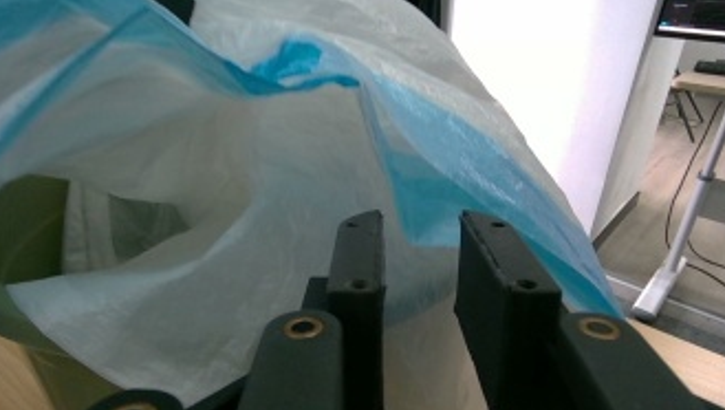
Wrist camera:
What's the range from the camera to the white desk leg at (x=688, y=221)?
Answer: 159.1 centimeters
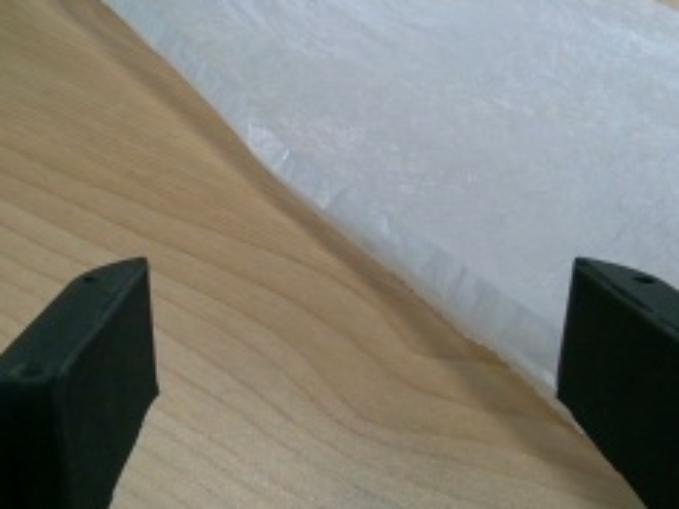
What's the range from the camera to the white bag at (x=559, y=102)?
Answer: 25.4 centimeters
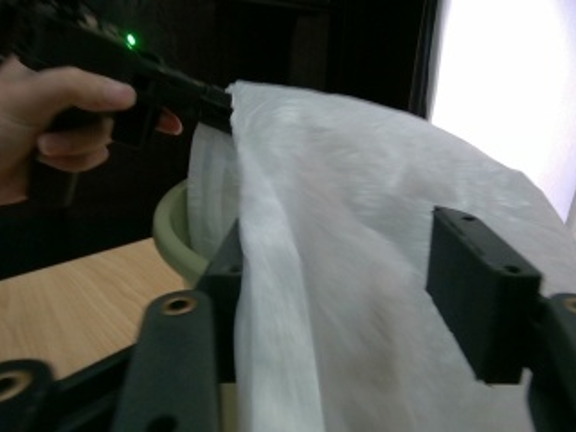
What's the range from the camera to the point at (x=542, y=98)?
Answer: 148.1 centimeters
